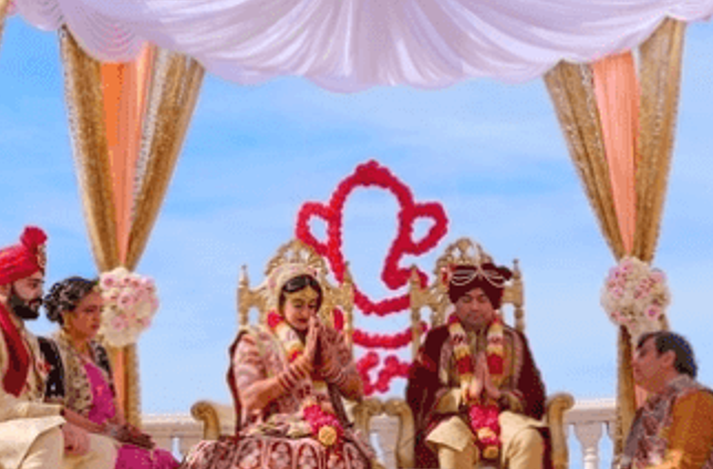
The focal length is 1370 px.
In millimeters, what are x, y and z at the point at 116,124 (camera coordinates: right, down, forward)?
(-1335, -609, 7556)

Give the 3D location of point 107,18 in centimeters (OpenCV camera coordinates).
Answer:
(-130, -112, 703)

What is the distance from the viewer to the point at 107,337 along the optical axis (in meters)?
7.21

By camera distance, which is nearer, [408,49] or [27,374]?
[27,374]

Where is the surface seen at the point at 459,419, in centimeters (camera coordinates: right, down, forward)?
(45, 81, 614)

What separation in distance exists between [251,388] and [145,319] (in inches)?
71.8

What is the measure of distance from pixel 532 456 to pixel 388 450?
1.34 meters

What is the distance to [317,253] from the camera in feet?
23.0

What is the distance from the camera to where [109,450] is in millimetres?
5298

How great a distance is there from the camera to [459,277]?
694 cm

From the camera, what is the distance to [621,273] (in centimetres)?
742

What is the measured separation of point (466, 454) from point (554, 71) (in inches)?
108

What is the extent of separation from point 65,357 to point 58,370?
7 cm

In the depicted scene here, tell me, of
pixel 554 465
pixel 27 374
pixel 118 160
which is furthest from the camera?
pixel 118 160

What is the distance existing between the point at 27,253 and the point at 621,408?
335cm

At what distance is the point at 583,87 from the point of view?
7870 millimetres

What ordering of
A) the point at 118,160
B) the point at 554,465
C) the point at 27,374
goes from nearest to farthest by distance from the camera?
the point at 27,374, the point at 554,465, the point at 118,160

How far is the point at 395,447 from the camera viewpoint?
7.01 metres

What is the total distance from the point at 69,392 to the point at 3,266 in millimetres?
619

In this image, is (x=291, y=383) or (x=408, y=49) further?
(x=408, y=49)

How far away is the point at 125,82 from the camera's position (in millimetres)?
7608

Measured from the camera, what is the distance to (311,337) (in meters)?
5.73

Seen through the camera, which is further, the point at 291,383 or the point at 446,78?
the point at 446,78
